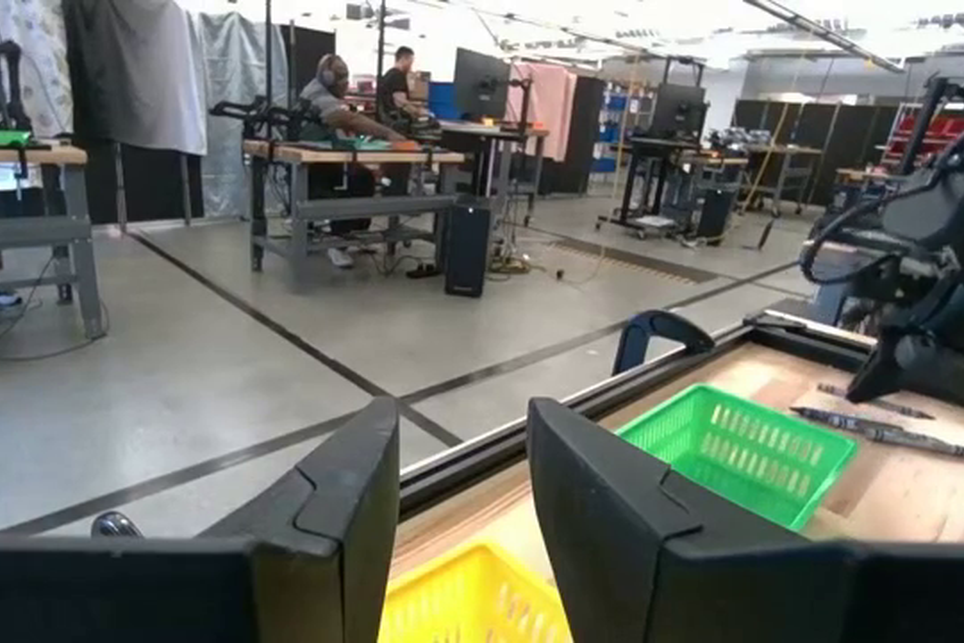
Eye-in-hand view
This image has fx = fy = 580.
Please state the horizontal and vertical adjustment that aligns the gripper's axis with the green bin at x=745, y=449. [cm] A rough figure will do. Return JSON. Positive means right and down.
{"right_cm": 24, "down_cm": 18}
Please state the horizontal and vertical adjustment that aligns the gripper's axis with the yellow bin at x=472, y=597. [cm] A rough figure will do. Return JSON. Use signs: + is right and down.
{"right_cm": 1, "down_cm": 15}
Distance of the green bin at x=745, y=449 from the lens? [cm] A rough figure will do. Return JSON.
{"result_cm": 44}
How far in the gripper's pointing direction does the yellow bin at x=472, y=597 lie beyond the fingertips? [cm] A rough figure will do. Return JSON.
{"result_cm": 11}
